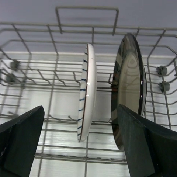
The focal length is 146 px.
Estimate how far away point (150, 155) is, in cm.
7.5
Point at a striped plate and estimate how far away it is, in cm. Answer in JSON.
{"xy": [86, 92], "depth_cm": 21.0}
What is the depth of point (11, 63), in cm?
44.8
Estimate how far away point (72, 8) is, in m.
0.300
